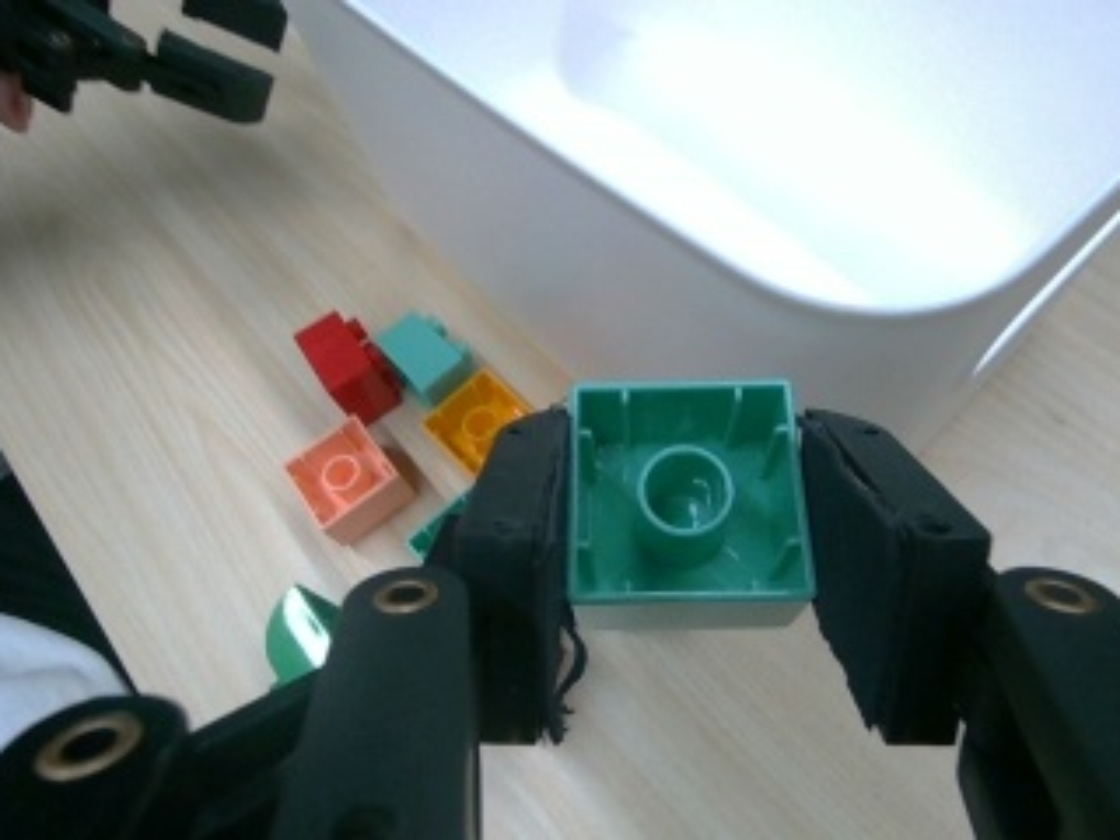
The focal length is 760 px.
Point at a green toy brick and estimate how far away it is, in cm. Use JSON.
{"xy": [687, 547], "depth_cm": 9.4}
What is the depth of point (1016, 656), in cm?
6.3
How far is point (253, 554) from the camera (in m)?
0.277
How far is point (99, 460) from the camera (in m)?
0.302
